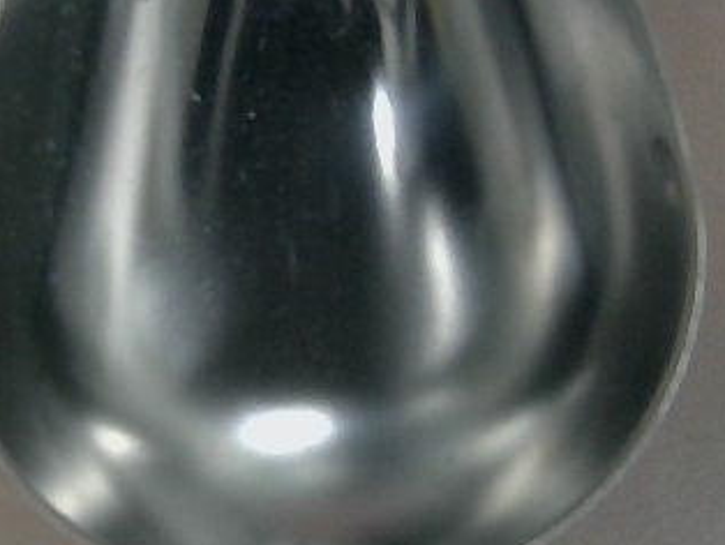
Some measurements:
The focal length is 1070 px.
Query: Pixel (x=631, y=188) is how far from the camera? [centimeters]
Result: About 13.3 centimeters from the camera.
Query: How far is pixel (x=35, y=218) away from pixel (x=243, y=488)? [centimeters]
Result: They're about 3.7 centimeters apart.
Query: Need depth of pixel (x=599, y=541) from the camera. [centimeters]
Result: Approximately 38.3 centimeters.
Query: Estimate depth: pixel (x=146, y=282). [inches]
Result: Approximately 4.3 inches.
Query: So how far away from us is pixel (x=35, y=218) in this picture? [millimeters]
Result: The depth is 114 millimeters.
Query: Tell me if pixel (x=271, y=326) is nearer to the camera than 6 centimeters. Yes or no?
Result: No
